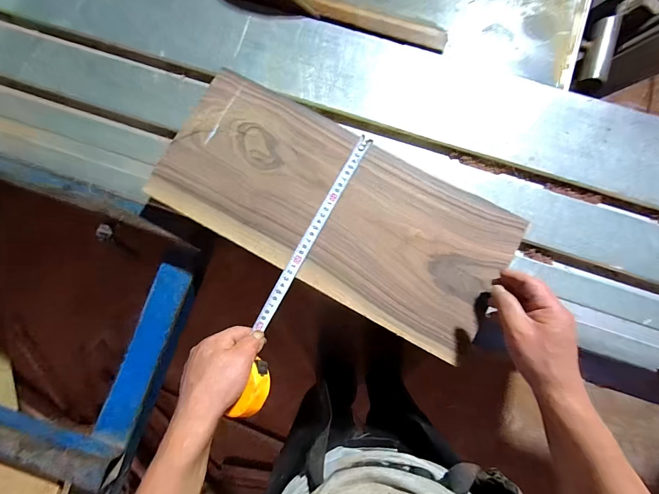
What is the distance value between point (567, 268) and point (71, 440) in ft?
2.486

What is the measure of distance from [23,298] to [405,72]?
56.75 inches

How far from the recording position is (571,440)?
0.299m

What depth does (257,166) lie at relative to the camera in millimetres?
452

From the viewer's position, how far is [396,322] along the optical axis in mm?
415

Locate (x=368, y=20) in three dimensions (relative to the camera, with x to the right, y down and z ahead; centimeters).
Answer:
(6.5, -37.4, 52.4)

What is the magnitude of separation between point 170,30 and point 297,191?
14.48 inches

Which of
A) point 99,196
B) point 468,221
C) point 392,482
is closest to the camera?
point 392,482

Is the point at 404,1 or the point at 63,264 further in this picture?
the point at 63,264

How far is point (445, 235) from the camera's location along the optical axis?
0.426 m

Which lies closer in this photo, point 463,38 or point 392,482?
point 392,482

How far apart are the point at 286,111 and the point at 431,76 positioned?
242mm

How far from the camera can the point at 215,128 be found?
1.525ft

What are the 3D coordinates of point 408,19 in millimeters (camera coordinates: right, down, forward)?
(130, -375, 521)

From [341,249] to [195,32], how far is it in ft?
1.465

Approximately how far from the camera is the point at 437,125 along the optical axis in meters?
0.499

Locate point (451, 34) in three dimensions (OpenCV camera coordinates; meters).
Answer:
(0.199, -0.346, 0.514)

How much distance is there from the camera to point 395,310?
1.370ft

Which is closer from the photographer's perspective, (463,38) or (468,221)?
(468,221)

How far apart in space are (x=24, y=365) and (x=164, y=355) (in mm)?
1102

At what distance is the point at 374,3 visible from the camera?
0.526 m

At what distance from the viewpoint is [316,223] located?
0.436 m

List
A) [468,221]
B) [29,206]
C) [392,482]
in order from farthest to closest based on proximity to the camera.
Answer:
[29,206] → [468,221] → [392,482]
